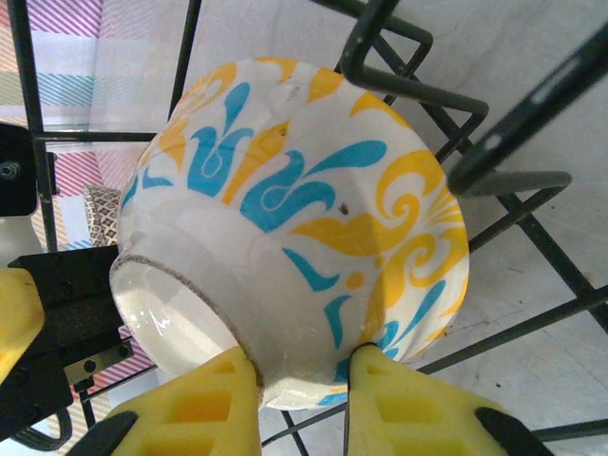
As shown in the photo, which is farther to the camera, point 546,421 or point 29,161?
point 29,161

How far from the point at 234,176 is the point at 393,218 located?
0.123 feet

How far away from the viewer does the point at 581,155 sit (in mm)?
101

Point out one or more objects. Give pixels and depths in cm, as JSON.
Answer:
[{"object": "bowl", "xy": [304, 218], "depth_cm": 8.1}]

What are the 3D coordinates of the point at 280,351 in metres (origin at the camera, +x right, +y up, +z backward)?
(-0.004, -0.027, -0.082)

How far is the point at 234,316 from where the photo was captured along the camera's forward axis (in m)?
0.078

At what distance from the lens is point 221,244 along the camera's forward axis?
0.080 m

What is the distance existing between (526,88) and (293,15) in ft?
0.389

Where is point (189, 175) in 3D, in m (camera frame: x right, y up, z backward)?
(-0.025, 0.013, -0.086)

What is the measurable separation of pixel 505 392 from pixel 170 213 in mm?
129

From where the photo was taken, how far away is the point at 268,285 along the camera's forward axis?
8.0 centimetres

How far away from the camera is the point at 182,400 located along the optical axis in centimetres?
7.0

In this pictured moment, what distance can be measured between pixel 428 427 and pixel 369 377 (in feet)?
0.060

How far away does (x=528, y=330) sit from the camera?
0.396 feet

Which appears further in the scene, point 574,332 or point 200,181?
point 574,332

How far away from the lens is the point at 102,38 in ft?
1.563

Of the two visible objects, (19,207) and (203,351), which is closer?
(203,351)

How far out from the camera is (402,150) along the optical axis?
8.6 cm
